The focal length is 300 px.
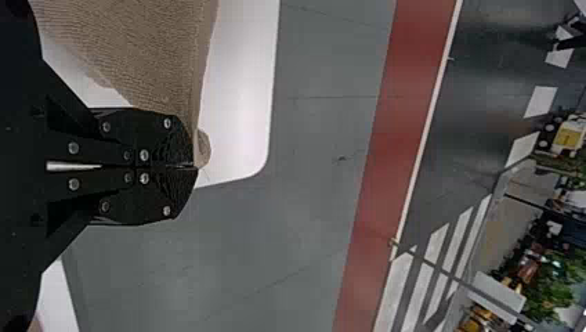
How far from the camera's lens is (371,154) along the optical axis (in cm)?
224.3

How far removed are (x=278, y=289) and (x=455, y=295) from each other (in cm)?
546.5

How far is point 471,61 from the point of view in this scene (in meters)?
2.924

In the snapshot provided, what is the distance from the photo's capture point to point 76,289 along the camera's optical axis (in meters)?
1.129

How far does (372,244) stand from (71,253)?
2.310 meters

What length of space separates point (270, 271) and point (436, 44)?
2111mm

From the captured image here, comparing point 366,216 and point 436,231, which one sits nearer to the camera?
point 366,216

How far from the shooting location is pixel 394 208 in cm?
284.1

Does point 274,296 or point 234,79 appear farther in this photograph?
point 274,296

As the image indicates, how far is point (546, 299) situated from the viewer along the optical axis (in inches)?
297.21

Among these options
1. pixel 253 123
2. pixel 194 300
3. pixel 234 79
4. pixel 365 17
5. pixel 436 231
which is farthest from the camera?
pixel 436 231

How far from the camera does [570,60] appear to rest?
19.998ft

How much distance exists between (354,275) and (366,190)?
34.83 inches

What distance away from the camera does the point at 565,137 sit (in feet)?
21.109

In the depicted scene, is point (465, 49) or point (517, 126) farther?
point (517, 126)

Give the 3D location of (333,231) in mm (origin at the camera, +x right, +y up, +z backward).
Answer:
(270, -500, -2241)

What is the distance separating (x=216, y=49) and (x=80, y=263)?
1.121 meters

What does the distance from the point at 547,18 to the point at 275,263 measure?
5.011 m

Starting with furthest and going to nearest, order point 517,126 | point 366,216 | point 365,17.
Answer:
1. point 517,126
2. point 366,216
3. point 365,17

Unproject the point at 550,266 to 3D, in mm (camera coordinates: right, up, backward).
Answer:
(7401, -2968, -8694)

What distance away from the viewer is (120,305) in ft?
4.174

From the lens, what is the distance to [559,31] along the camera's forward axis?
4.738 m

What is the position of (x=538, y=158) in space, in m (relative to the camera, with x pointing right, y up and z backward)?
(5.471, 0.144, -6.753)
